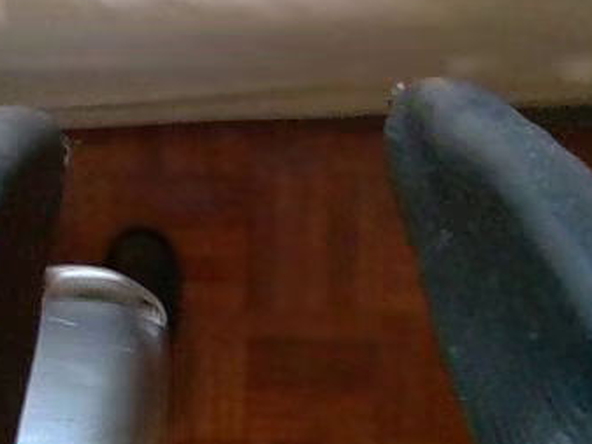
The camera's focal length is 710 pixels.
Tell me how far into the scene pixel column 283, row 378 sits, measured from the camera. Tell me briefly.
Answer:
69.0 cm or so.
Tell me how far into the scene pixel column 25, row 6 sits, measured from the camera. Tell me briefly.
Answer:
25.8 cm or so.
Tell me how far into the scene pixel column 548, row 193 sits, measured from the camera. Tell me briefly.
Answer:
6.9 cm or so.
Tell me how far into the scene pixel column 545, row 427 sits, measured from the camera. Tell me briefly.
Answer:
6.6 cm or so.
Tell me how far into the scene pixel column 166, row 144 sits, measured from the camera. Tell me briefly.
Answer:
66.3 cm or so.
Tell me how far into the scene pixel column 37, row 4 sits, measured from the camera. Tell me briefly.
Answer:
25.7 cm or so.
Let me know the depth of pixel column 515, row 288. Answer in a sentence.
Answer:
Its depth is about 6.9 cm.
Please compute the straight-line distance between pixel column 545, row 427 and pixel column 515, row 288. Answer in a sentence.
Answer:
I get 1.3 cm.
